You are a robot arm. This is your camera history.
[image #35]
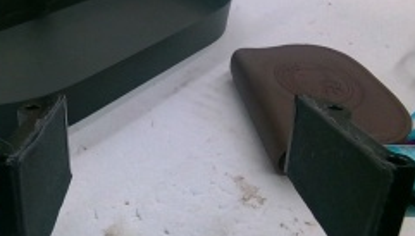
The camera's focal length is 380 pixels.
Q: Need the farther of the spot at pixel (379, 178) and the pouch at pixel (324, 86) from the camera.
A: the pouch at pixel (324, 86)
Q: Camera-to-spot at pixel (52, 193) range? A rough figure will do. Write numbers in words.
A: four inches
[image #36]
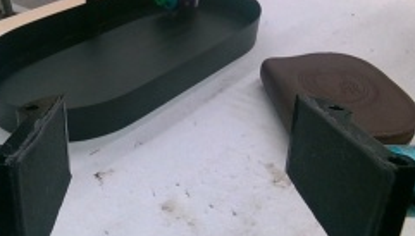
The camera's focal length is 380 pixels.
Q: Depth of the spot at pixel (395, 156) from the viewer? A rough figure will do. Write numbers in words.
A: three inches
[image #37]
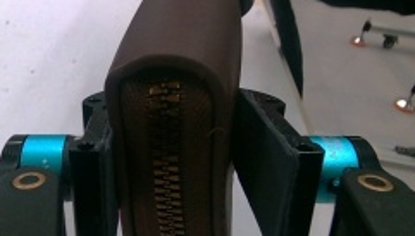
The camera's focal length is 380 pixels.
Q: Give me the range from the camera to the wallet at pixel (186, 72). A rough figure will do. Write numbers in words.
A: three inches
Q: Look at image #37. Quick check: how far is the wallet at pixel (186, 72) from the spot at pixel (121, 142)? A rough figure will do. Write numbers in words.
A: one inch
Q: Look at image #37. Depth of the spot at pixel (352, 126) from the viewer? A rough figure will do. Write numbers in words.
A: sixty-one inches
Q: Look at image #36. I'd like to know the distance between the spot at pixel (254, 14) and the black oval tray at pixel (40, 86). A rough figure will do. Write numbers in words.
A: nine inches
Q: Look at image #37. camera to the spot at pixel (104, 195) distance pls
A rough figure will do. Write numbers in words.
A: three inches
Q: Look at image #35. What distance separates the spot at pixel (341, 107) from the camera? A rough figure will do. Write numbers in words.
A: four inches
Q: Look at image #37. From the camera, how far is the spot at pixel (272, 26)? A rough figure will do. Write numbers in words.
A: sixteen inches
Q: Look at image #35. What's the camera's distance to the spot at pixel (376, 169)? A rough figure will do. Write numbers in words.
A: three inches
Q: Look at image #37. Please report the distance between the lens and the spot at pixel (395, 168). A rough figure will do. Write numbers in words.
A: fifty-five inches
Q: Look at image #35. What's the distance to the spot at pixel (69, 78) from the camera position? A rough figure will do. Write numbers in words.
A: ten inches
